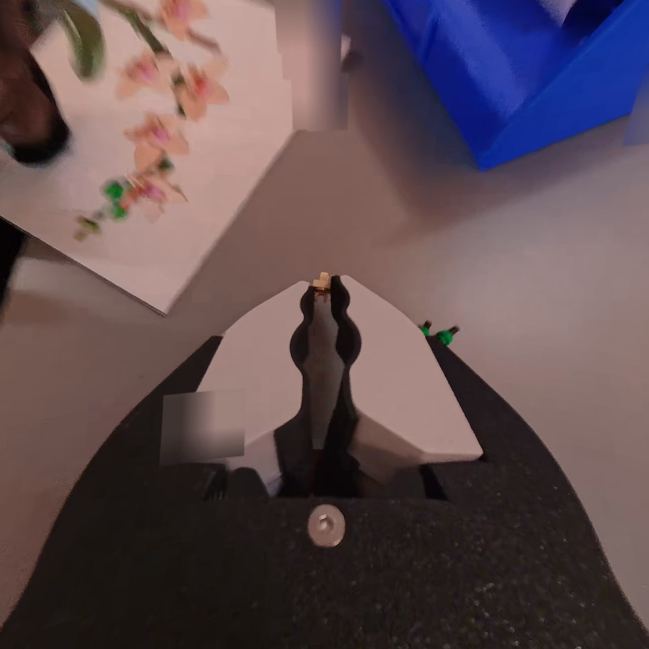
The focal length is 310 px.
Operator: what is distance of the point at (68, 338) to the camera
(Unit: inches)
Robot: From where the picture was taken, the point at (68, 338) is about 6.3 in away.
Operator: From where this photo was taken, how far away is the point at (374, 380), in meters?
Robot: Relative to the camera, the point at (374, 380) sits at a depth of 0.080 m.
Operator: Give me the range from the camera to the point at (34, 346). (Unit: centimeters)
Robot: Relative to the camera, the point at (34, 346) sits at a depth of 16.0 cm.
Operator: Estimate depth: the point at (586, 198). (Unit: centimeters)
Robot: In camera coordinates, the point at (586, 198) has a depth of 16.7 cm.
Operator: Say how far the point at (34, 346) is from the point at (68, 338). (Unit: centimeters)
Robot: The vector from the point at (34, 346) to the point at (68, 338) has a length of 1.7 cm.
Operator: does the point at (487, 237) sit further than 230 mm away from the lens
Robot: No
